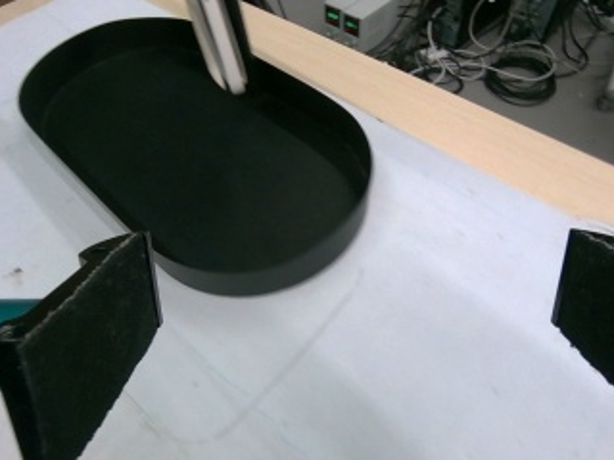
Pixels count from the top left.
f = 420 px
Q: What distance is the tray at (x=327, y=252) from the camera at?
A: About 22.7 cm
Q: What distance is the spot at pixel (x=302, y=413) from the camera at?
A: About 19.7 cm
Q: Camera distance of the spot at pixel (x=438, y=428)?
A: About 19.0 cm
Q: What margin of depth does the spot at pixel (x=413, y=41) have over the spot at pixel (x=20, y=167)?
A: About 111.1 cm
